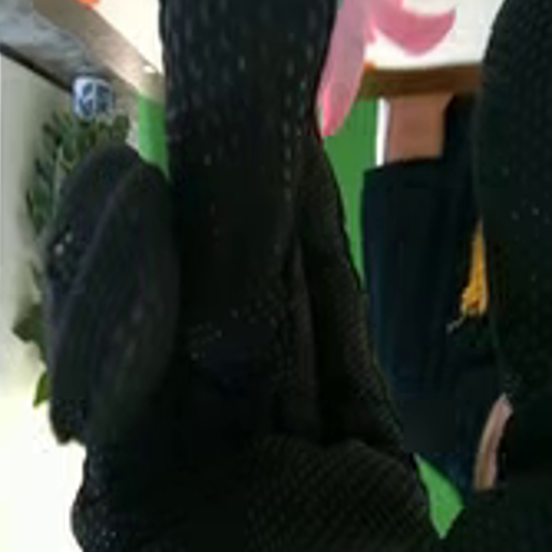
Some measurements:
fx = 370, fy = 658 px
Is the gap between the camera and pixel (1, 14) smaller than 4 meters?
yes
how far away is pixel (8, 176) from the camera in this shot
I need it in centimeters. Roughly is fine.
about 232 centimeters
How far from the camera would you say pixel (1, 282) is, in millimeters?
about 2342 millimeters
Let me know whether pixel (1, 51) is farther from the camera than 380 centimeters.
no
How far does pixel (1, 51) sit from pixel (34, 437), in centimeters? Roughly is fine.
about 158 centimeters
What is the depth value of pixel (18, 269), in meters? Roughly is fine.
about 2.45 meters
